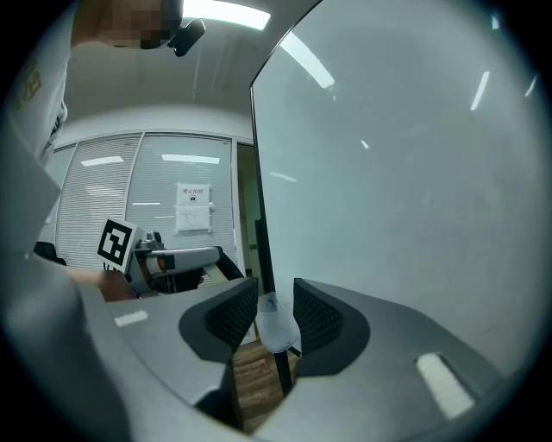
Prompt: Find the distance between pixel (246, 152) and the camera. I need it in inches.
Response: I'd say 63.2in.

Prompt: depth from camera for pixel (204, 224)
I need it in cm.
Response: It's roughly 116.9cm from the lens.

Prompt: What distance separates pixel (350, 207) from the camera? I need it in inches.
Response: 5.6in, roughly.

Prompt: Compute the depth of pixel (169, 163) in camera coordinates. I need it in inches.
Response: Roughly 42.7in.

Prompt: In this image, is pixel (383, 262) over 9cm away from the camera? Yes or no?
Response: yes

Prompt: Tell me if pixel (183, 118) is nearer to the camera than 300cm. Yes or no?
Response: yes

